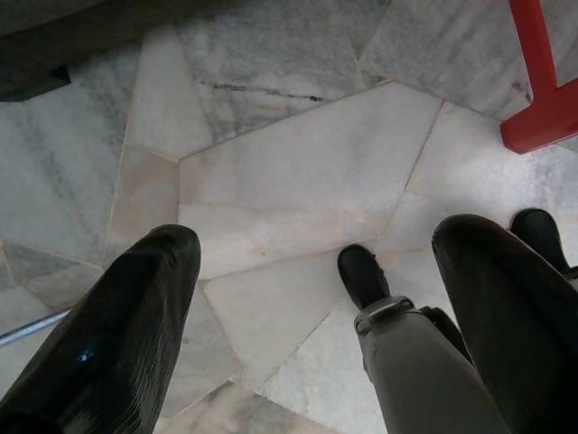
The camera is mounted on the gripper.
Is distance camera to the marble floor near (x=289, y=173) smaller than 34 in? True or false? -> True
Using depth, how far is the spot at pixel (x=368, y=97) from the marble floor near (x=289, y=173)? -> Somewhere around 7.3 in.
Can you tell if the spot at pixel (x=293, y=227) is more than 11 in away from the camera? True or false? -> True
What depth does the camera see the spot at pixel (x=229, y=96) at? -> I'd estimate 25.7 in.
